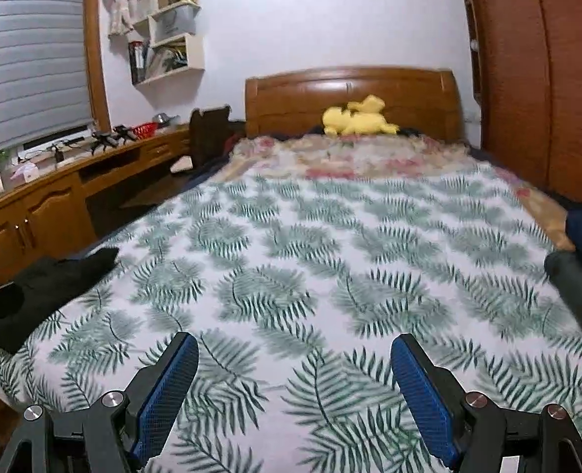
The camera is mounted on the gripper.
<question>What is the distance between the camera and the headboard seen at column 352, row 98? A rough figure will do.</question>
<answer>The distance between the camera and the headboard seen at column 352, row 98 comes out to 6 feet.</answer>
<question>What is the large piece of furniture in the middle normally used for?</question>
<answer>It is normally used for sleeping or resting on.</answer>
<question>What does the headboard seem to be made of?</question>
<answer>It seems to be made of wood.</answer>
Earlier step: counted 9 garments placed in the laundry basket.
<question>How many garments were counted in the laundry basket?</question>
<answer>9 garments</answer>
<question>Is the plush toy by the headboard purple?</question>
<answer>No, the plush toy by the headboard is yellow.</answer>
